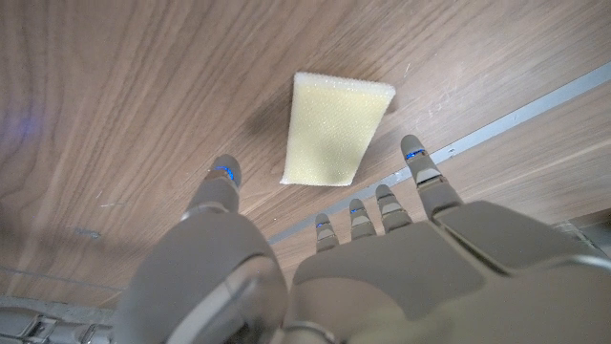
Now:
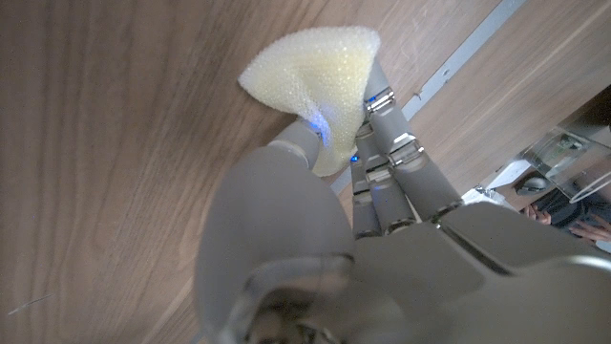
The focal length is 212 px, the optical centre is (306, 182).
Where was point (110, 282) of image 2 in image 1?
[166, 210]
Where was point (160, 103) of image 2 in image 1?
[244, 114]
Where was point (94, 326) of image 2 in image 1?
[143, 236]
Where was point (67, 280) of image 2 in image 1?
[143, 199]
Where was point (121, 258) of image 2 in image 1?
[180, 197]
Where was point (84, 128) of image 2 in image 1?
[196, 115]
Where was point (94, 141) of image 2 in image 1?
[198, 123]
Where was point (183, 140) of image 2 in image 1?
[249, 139]
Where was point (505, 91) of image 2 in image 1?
[506, 178]
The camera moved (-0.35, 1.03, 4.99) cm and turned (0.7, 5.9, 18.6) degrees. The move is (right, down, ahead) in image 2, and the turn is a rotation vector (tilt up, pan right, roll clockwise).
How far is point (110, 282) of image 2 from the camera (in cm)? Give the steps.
Same point in image 1: (166, 210)
Lens distortion: small, but non-square pixels can throw off triangulation
Depth by eye ≈ 17.3 cm
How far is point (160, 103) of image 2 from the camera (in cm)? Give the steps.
Same point in image 1: (244, 114)
Lens distortion: small, but non-square pixels can throw off triangulation
Depth by eye ≈ 10.5 cm
